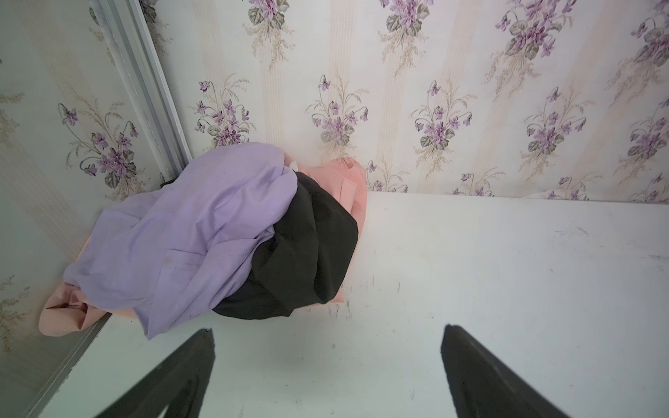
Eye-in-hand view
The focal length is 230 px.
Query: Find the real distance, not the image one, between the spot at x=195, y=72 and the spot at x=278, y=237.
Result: 14 inches
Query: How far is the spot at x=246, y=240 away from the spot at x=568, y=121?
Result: It comes to 26 inches.
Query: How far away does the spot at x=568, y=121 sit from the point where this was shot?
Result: 19 inches or so.
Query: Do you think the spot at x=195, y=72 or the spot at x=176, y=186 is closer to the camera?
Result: Should be the spot at x=176, y=186.
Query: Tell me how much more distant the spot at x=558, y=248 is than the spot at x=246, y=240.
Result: Roughly 4 inches farther from the camera.
